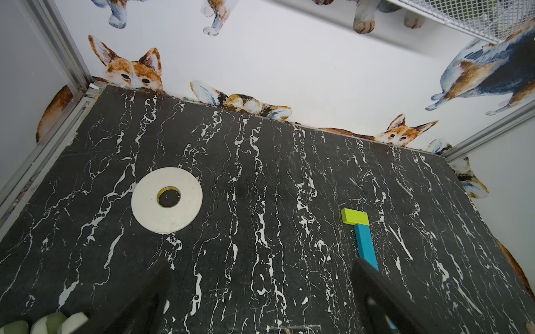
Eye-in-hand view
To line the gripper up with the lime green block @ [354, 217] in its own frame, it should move 21.0 cm right and 20.8 cm down.
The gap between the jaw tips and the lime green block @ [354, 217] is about 39.7 cm.
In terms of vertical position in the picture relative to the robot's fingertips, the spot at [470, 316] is further down.
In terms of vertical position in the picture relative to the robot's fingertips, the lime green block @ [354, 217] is further up.
